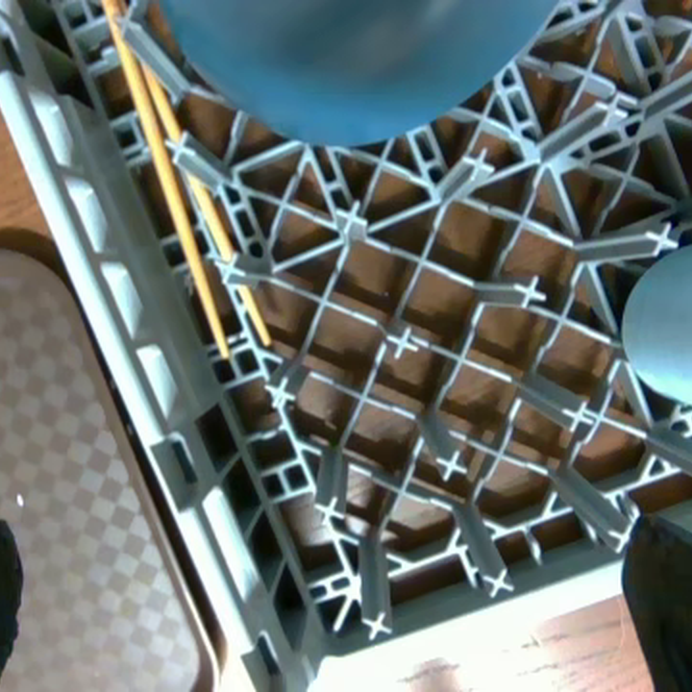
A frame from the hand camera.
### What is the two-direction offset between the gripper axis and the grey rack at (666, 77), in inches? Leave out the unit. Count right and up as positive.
(6.8, 2.5)

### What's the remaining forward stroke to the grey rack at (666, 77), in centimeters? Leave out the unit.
25.8

